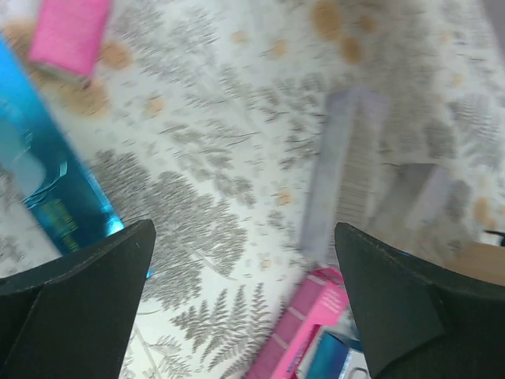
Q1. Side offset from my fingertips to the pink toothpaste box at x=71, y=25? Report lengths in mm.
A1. It's 107 mm to the left.

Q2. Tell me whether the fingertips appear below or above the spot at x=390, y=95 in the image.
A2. The fingertips appear below the spot at x=390, y=95 in the image.

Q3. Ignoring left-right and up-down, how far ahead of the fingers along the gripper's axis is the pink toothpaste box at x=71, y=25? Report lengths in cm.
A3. About 11.7 cm.

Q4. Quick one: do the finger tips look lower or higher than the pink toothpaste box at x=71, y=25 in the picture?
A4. The finger tips are lower in the picture.

